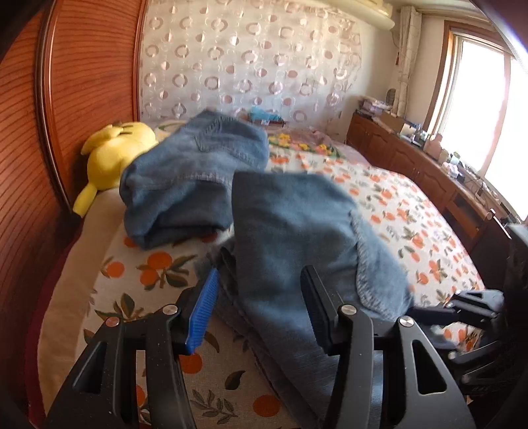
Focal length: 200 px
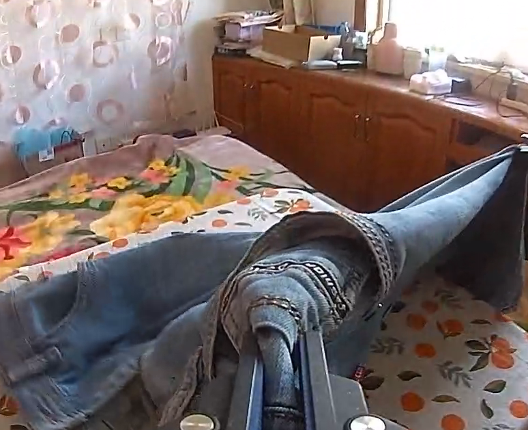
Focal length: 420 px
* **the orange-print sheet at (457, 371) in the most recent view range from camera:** 33.7cm
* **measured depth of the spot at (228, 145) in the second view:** 155.8cm
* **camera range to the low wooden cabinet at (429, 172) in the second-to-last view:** 110.7cm
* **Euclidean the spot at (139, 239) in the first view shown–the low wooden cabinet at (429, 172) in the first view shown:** 173.4cm
